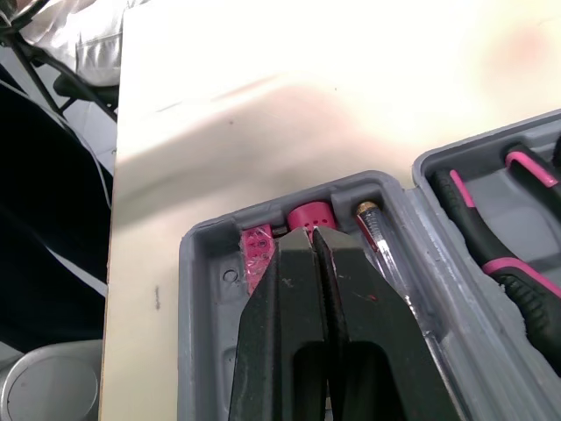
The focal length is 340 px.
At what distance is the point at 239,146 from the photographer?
25.6cm

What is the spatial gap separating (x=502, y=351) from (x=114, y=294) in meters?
0.20

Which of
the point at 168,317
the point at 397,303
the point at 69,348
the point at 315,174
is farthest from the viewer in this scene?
the point at 69,348

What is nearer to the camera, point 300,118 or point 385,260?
point 385,260

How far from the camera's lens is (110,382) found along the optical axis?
172 mm

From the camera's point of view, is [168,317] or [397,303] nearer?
[397,303]

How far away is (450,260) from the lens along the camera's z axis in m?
0.14

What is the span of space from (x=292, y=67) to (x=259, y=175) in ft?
0.41

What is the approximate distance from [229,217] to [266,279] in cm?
11.9

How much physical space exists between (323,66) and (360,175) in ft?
0.49

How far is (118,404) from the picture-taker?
164mm

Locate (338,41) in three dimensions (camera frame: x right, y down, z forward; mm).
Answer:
(53, -152, 308)

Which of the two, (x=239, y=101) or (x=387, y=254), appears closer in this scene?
(x=387, y=254)

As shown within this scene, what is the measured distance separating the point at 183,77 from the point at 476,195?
0.29m

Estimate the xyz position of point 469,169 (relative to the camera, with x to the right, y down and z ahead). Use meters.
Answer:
(0.098, -0.021, 0.178)

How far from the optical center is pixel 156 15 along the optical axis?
0.48 m

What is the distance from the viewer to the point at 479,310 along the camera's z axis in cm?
13.0

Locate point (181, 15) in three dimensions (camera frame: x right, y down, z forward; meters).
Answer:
(-0.131, -0.258, 0.451)

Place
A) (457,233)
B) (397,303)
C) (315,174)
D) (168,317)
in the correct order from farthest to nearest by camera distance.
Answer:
(315,174) > (168,317) > (457,233) > (397,303)

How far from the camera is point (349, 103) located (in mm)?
252

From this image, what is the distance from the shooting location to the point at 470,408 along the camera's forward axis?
0.12 m

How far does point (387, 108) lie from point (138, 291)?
7.86 inches

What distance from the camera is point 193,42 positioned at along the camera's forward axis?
0.39 meters
